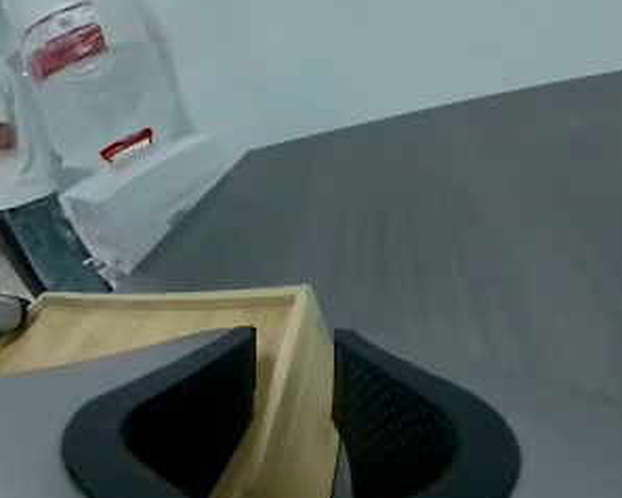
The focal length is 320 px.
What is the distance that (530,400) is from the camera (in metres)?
0.14

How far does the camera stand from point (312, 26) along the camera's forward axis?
1.736 feet

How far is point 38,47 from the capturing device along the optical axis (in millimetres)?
360

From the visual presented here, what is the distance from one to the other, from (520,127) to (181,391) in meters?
0.51

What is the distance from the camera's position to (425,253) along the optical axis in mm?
267

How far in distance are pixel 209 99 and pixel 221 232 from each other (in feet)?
1.37

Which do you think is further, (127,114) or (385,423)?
(127,114)

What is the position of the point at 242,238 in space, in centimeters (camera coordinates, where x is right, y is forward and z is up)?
(-8.4, 38.7, 1.2)

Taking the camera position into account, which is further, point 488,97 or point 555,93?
point 488,97

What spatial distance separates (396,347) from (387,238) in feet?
0.40

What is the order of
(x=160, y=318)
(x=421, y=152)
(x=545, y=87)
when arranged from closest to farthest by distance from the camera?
1. (x=160, y=318)
2. (x=421, y=152)
3. (x=545, y=87)

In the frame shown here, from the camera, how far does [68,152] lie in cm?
49.3

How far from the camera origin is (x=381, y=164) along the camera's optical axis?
0.44 m

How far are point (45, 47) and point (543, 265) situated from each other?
718mm

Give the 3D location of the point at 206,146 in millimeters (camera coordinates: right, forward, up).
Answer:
(-208, 590, 201)

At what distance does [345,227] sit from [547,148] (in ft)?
0.89

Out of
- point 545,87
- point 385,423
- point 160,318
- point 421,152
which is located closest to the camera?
point 385,423

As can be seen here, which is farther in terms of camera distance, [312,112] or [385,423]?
[312,112]

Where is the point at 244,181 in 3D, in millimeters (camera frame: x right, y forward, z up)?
(-120, 559, 120)

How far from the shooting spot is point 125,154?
0.51 m

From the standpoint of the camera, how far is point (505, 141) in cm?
37.6

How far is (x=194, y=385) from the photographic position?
0.08 metres

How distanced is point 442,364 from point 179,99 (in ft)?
2.42
